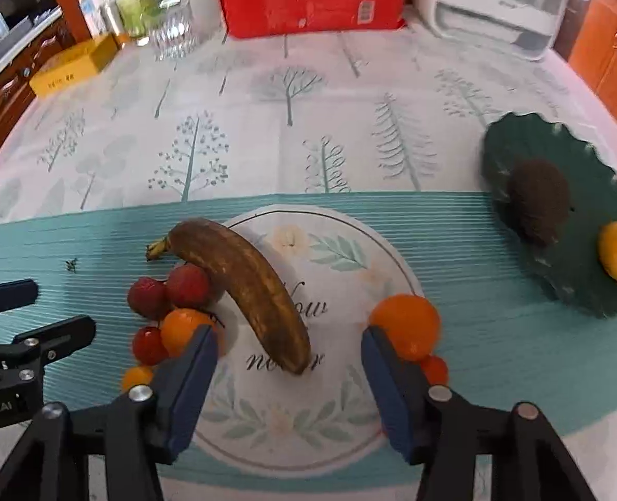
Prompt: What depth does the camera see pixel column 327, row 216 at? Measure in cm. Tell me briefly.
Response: It's about 25.6 centimetres away.

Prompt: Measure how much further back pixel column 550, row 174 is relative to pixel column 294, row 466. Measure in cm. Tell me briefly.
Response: About 3.0 centimetres.

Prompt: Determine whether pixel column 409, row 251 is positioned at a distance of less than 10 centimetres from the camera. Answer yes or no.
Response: No.

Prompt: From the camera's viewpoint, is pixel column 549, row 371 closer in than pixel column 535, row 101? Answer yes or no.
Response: Yes.

